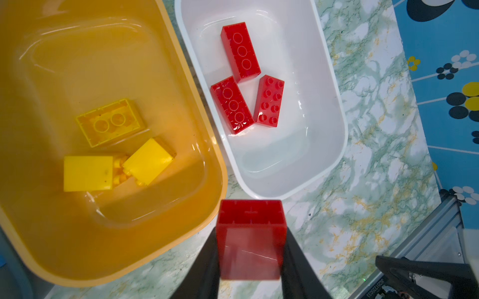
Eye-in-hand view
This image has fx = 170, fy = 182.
**Question:** Suppose the picture is drawn on a screen starting at its top row. Which shows up first, the yellow lego at <113, 121> or the small red lego at <235, 35>?
**Answer:** The small red lego.

**Question:** Suppose you trimmed away the right half of the picture. Would most of the yellow lego at <113, 121> remain?
**Answer:** Yes.

**Question:** Would a robot that believes the small red lego at <235, 35> is further right than the yellow lego at <113, 121> in this view be mistaken?
**Answer:** No.

